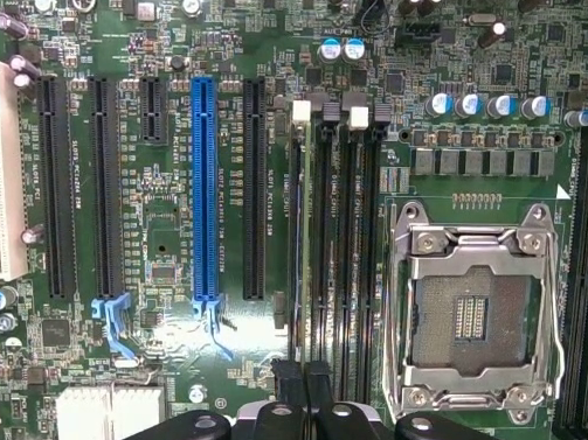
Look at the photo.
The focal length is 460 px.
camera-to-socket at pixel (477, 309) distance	20 cm
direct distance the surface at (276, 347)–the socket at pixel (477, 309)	9 cm
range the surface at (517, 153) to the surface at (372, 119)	7 cm
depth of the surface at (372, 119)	18 cm
